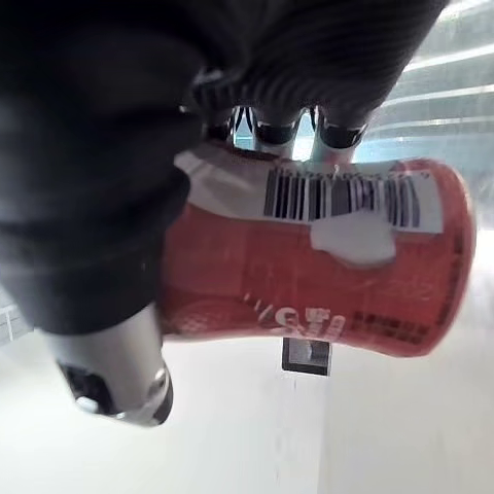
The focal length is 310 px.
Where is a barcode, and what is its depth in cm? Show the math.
Position in the image: (298, 196)
Opposite edges: (265, 195), (419, 201)
Size in the image = √((419 - 265)² + (201 - 195)²) = 154 px
Real size ≈ 4.0 cm
Depth = focal length · real size / size in the image = 310 · 4.0 / 154 = 8.1 cm
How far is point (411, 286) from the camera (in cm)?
8.1
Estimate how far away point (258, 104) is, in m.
0.085
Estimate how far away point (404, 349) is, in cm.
8.8
